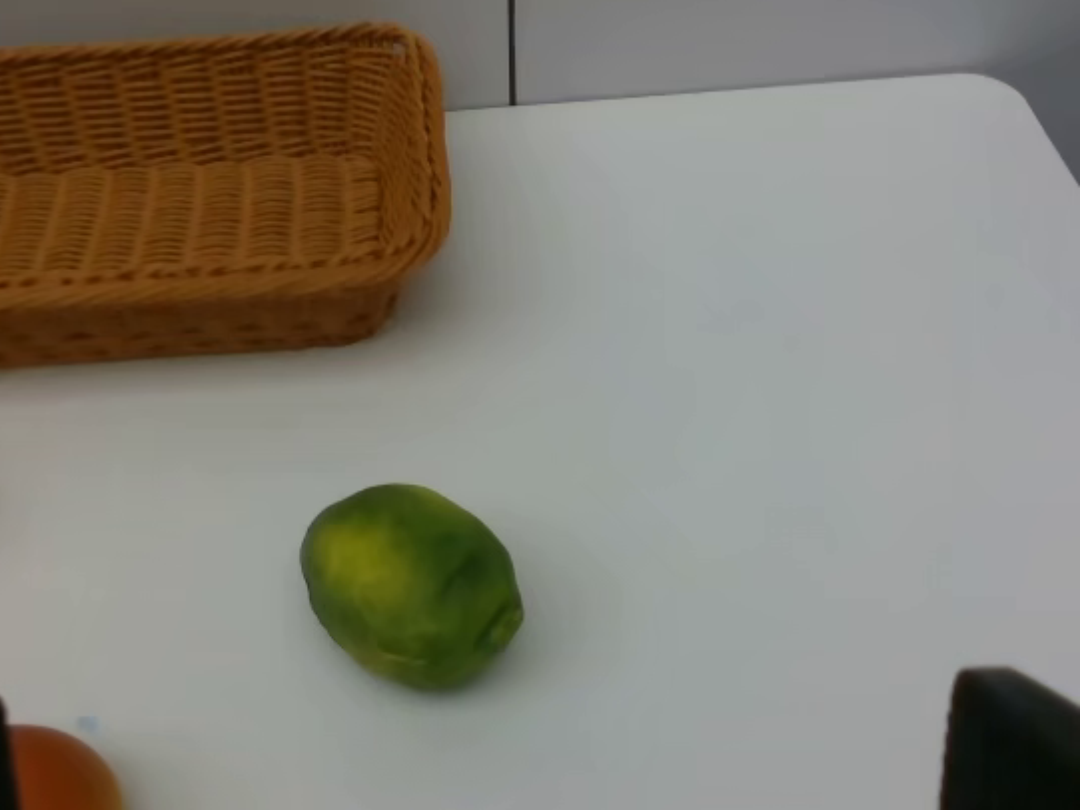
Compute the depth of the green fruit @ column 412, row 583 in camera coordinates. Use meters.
0.386 m
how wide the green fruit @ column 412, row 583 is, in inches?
3.1 in
